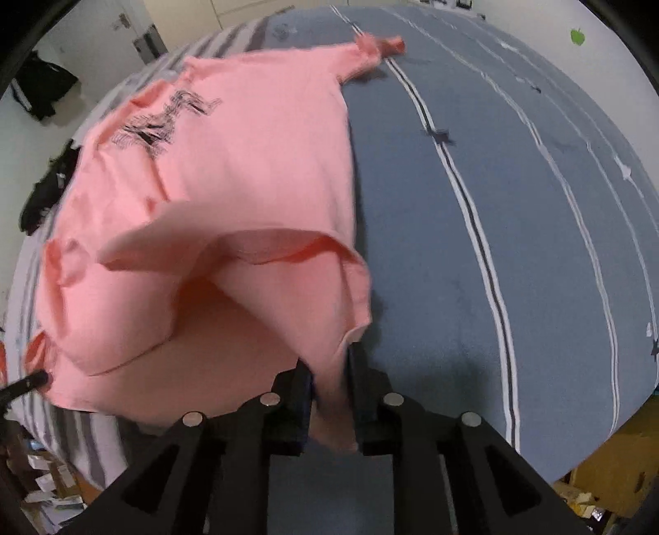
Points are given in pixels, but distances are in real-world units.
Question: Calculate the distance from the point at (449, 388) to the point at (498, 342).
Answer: around 53 millimeters

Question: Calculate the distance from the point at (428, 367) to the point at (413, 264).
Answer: around 76 millimeters

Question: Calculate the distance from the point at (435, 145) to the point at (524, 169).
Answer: around 112 millimeters

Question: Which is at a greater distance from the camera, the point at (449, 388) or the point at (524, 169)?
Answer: the point at (524, 169)

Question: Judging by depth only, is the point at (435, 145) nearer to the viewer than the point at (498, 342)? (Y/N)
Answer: N

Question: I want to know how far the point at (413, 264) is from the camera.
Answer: around 183 millimeters

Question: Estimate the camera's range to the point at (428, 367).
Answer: around 160 millimeters

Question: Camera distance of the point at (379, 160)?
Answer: around 212 millimeters

